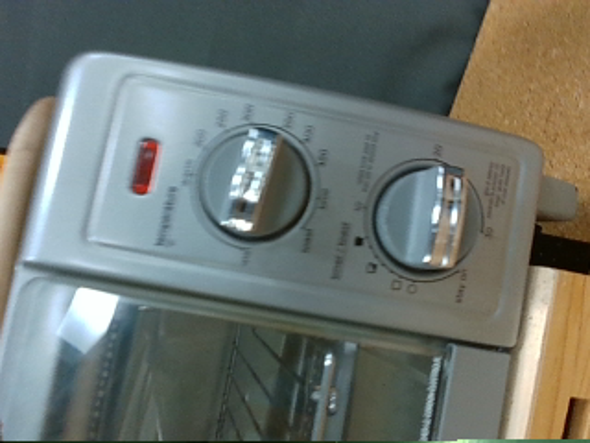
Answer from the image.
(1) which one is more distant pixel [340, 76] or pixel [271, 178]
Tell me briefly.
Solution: Of the two, pixel [340, 76] and pixel [271, 178], the farther is pixel [340, 76].
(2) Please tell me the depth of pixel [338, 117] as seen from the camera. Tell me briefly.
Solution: Pixel [338, 117] sits 19.8 cm from the camera.
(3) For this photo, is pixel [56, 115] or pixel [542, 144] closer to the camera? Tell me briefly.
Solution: In the comparison between pixel [56, 115] and pixel [542, 144], the closer to the camera is pixel [56, 115].
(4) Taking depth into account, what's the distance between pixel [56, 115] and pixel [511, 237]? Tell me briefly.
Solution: The direct distance between pixel [56, 115] and pixel [511, 237] works out to 16.9 cm.
